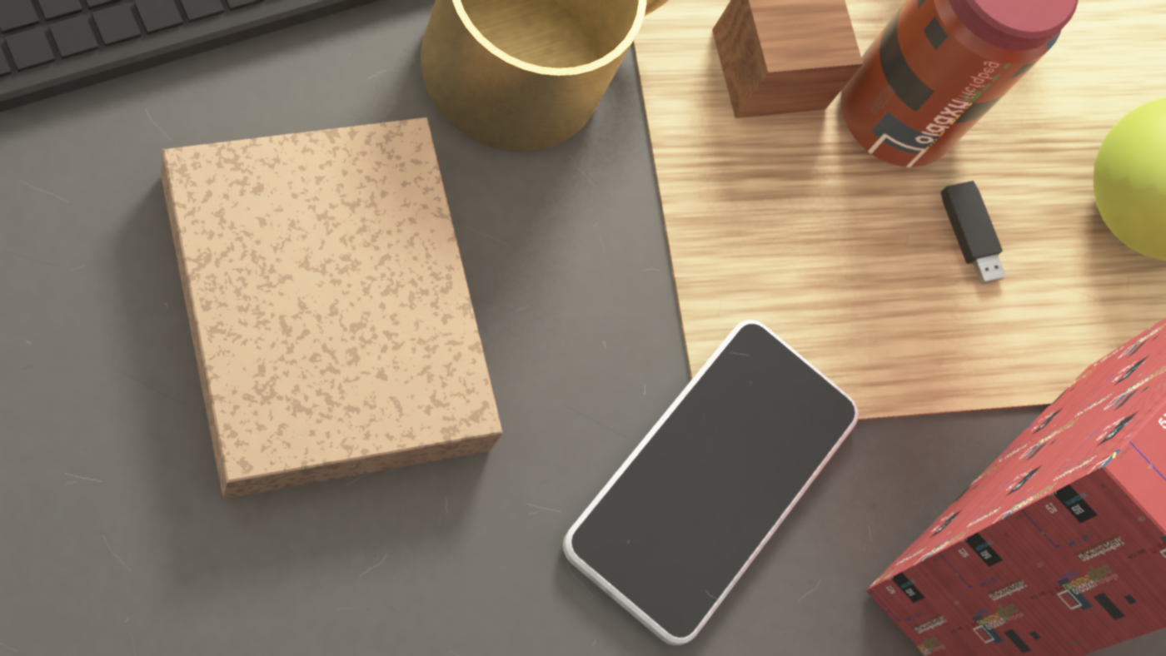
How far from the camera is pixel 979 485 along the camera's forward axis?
0.793 meters

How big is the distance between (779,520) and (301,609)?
20.9 cm

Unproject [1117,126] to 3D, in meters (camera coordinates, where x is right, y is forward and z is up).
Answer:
(0.254, 0.856, 0.096)

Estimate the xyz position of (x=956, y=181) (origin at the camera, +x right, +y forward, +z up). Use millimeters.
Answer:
(181, 874, 71)

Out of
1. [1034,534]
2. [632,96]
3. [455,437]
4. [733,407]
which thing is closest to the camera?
[1034,534]

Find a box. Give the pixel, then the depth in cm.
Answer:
(326, 305), 74.9 cm

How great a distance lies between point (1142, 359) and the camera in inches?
29.10

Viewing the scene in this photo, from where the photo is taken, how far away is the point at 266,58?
81.1 cm

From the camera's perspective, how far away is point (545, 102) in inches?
30.60

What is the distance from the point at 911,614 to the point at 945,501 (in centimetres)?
6.8

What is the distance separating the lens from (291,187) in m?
0.762

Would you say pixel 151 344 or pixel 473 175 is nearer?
pixel 151 344

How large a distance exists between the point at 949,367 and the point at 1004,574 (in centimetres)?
16.5

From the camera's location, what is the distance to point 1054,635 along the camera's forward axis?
0.693 metres

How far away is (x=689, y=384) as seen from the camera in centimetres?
79.7

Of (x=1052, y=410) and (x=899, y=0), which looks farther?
(x=899, y=0)

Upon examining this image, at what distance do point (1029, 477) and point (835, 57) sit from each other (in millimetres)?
226

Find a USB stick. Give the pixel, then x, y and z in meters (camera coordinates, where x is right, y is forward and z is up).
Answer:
(974, 230), at (0.186, 0.857, 0.047)

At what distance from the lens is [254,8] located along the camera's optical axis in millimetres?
799
